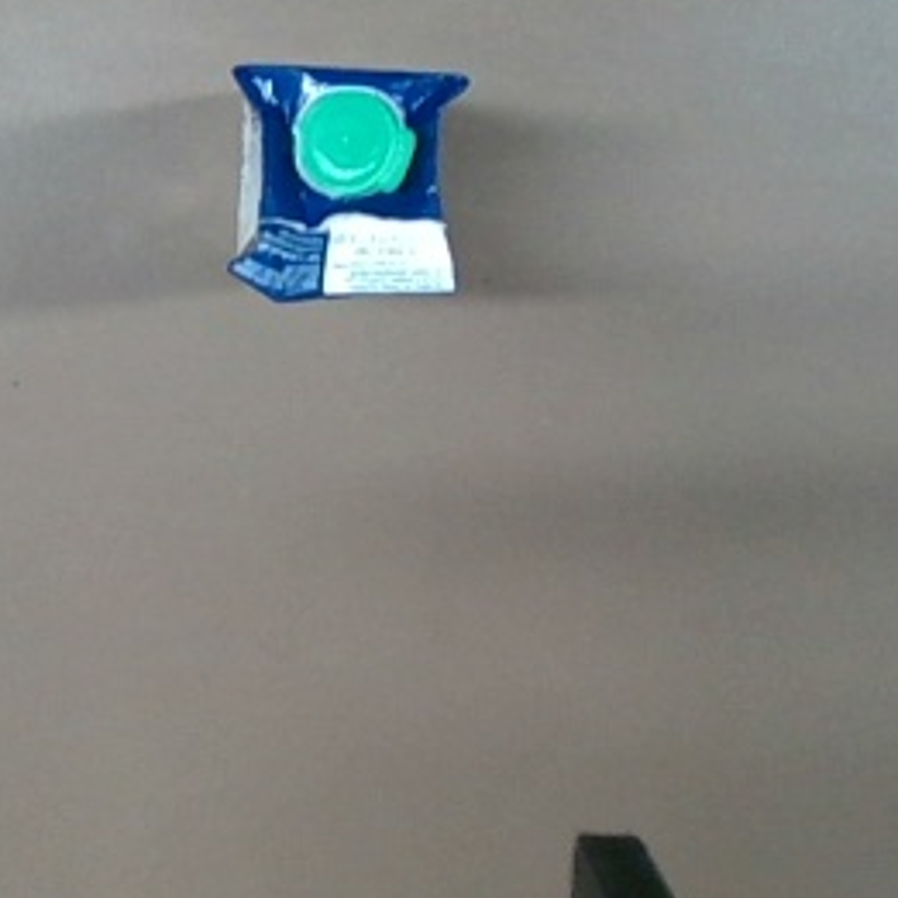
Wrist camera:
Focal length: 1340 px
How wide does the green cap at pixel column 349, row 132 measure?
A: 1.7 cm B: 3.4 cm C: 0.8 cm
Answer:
B: 3.4 cm
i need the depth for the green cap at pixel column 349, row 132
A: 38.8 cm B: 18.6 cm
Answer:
A: 38.8 cm
